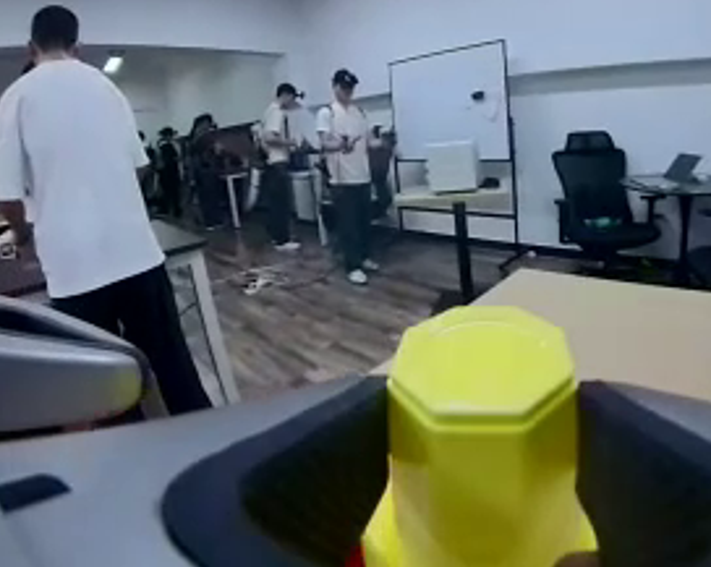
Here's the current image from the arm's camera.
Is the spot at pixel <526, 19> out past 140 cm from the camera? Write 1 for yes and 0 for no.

1

